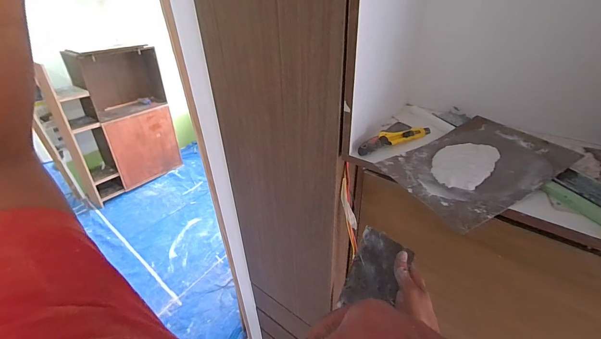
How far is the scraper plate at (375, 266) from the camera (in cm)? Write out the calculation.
Edges: (369, 226), (339, 307)
Real span ≈ 14.7 cm
Apparent span = √((369 − 339)² + (307 − 226)²) = 86 px
Focal length ≈ 300 px
Distance = focal length × real span ÷ apparent span = 300 × 14.7 ÷ 86 = 51.3 cm
